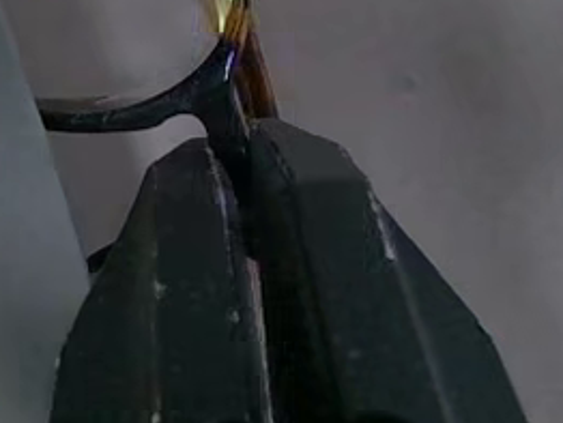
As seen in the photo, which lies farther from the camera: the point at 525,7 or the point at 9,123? The point at 525,7
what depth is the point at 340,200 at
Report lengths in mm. 76 mm
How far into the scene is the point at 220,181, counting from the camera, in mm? 80 mm
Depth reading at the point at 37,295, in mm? 84 mm
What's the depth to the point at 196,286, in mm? 68 mm
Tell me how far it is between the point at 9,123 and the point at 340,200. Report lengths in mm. 38 mm
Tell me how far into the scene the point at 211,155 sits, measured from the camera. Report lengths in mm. 85 mm
